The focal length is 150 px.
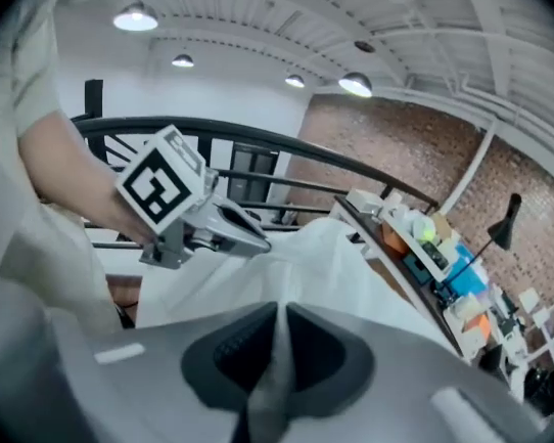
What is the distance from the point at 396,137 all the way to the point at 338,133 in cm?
172.5

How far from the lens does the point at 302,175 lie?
5.33 metres

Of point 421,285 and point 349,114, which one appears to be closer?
point 421,285

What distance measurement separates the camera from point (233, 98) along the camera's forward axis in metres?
4.25

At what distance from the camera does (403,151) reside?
2.19m

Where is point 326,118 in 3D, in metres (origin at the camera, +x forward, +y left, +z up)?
(4.147, -1.500, 3.204)

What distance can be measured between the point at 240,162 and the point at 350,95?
14.407 feet

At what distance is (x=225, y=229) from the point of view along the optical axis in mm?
176

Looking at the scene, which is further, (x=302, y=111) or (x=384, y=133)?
(x=302, y=111)

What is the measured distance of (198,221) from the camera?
154 mm

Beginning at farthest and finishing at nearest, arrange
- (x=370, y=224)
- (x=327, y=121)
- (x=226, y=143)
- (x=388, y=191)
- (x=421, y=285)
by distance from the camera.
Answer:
(x=226, y=143) > (x=327, y=121) > (x=388, y=191) > (x=370, y=224) > (x=421, y=285)

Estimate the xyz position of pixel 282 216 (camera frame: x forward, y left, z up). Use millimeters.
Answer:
(5804, -212, 198)

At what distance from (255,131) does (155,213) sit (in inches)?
25.18

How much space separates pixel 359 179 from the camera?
314.5 cm

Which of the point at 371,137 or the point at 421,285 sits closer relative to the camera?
the point at 421,285

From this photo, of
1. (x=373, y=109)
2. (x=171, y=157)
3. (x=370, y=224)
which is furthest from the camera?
(x=373, y=109)

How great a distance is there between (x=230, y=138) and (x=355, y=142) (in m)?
3.64

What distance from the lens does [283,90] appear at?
175.89 inches

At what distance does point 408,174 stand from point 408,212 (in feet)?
8.07

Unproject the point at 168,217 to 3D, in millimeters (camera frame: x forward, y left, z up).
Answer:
(125, 100, 5)

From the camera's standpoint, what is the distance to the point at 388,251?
58.7 centimetres

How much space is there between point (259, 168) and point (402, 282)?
6468 millimetres

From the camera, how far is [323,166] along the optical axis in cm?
427.6
